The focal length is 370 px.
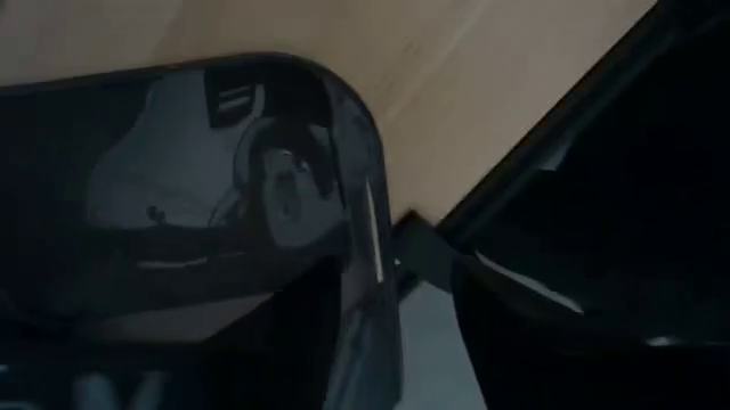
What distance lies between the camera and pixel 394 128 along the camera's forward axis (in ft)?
0.561

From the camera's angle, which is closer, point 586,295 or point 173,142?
point 173,142

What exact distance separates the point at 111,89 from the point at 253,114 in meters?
0.054

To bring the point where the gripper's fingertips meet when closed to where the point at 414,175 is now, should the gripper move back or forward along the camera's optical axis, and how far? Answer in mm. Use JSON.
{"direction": "forward", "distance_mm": 75}

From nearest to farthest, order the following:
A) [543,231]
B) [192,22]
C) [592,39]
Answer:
[192,22]
[592,39]
[543,231]

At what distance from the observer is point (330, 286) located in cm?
8.5

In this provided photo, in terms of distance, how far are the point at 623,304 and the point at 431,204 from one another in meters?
0.156

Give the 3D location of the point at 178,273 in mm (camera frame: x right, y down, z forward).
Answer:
(-92, 32, 179)

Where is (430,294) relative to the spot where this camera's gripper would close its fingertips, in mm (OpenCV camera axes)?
(28, 33, 114)

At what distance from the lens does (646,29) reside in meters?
0.165

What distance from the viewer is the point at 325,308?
0.267 feet

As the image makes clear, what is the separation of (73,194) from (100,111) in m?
0.042

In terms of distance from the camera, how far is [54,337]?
0.613 feet

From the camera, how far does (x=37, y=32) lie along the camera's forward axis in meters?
0.133

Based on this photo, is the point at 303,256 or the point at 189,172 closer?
the point at 189,172

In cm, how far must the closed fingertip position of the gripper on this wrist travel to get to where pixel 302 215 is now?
8.0

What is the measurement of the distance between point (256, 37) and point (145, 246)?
0.356 feet

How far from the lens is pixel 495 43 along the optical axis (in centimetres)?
15.9

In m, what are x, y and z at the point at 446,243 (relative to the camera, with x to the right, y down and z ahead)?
(0.044, 0.019, 0.203)

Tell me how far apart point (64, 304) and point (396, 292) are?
0.553 ft

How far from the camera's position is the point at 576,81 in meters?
0.173

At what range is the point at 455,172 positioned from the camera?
18.8 centimetres

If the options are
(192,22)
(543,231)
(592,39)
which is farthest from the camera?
(543,231)

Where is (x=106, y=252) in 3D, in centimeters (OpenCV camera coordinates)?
(-12.2, 2.1, 17.1)

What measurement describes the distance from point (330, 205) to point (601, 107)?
0.468 ft

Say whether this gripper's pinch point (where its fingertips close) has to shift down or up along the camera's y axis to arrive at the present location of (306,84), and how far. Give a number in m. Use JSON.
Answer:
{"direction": "up", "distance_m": 0.069}
